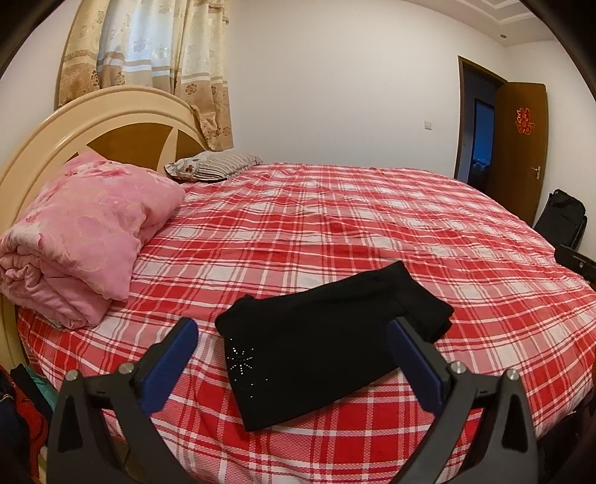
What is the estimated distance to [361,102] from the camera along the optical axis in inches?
69.88

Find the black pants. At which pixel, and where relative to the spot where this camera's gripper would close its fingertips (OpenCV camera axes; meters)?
(328,335), offset (0.045, 0.062, 0.127)

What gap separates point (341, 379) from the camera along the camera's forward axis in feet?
0.711

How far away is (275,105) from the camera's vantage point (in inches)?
72.41

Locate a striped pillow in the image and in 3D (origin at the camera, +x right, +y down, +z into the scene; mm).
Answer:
(212, 168), at (-381, -422, 1016)

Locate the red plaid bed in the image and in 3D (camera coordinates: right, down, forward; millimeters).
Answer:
[335,231], at (108, -55, 543)

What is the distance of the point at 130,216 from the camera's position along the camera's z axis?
0.360 m

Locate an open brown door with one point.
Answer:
(522, 149)

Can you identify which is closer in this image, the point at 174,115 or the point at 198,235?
the point at 198,235

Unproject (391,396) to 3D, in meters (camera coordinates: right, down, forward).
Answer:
(0.114, 0.162, 0.205)

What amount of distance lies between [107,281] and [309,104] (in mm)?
2185

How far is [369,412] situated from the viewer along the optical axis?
19.5 cm

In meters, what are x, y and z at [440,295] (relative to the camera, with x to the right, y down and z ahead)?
(0.264, 0.073, 0.338)

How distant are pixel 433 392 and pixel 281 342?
0.205 meters

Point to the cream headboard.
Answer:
(93, 127)

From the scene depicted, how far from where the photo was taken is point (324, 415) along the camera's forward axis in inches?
7.81

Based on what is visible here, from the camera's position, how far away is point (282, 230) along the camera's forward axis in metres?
0.546

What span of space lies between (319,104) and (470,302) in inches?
83.89

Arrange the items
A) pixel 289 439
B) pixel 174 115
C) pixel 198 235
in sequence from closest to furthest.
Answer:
1. pixel 289 439
2. pixel 198 235
3. pixel 174 115

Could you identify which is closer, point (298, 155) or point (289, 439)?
point (289, 439)

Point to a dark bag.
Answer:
[563, 216]

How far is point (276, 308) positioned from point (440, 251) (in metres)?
0.432

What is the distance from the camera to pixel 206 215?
0.624m
